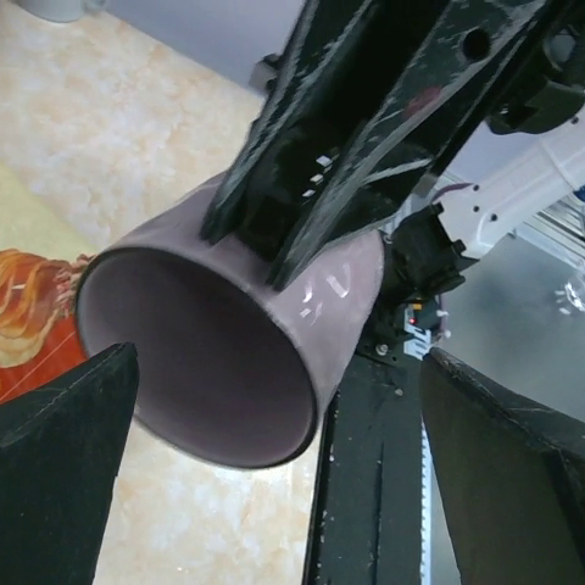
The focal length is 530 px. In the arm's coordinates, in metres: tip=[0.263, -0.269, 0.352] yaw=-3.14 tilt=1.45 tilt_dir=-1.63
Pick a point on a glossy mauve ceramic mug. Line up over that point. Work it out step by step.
Glossy mauve ceramic mug: at (251, 396)
Where the gripper would land: (273, 361)
Offset right in the picture ≈ 0.010 m (measured parallel to the ground, though from here the point appears left of the landing spot)
Offset up in the picture ≈ 0.005 m (measured parallel to the ground, though from here the point appears below the landing spot)
Picture right, in the arm's axes = (cos(yaw), sin(yaw)) = (cos(-3.14), sin(-3.14)) = (-1.000, -0.002)
Picture up, in the arm's axes = (-sin(yaw), cos(yaw)) = (0.002, -1.000)
Move = offset right × picture right + offset up × picture up = 0.010 × (-1.000, -0.002) + 0.005 × (0.002, -1.000) = (-0.010, -0.005) m
Target = tip + move = (0.263, -0.269) + (-0.010, -0.005) = (0.253, -0.274) m
Distance to move = √((-0.010)² + (-0.005)²) = 0.011 m
Lined up before moving (within 0.02 m)? 0.011 < 0.02, so yes
